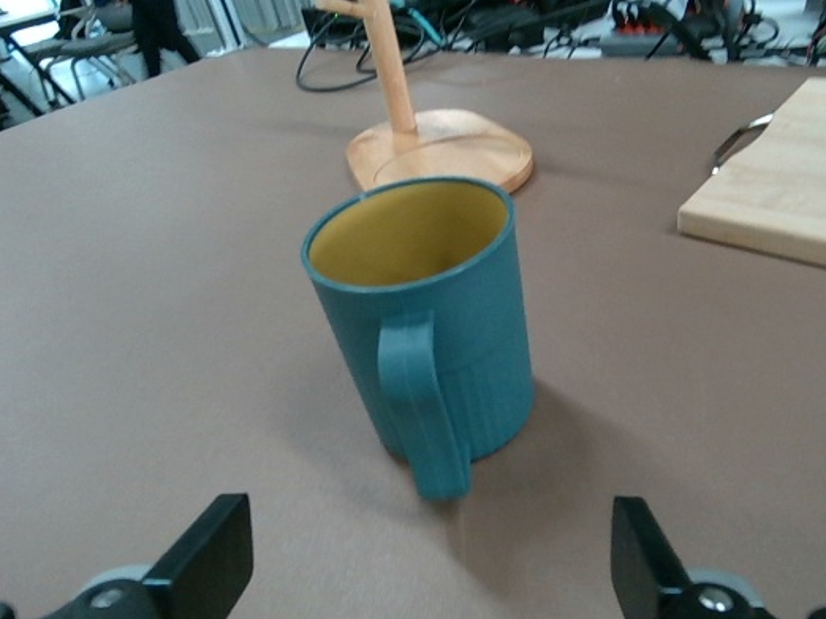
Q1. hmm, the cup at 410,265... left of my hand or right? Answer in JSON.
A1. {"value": "left"}

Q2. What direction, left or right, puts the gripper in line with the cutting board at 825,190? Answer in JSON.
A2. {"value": "right"}

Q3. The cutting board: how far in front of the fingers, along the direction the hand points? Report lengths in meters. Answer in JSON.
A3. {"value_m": 0.199}

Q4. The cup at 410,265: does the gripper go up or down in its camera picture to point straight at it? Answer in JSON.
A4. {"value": "up"}

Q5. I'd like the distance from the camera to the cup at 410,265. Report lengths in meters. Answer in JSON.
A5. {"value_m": 0.282}

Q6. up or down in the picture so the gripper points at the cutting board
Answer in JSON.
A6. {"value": "up"}

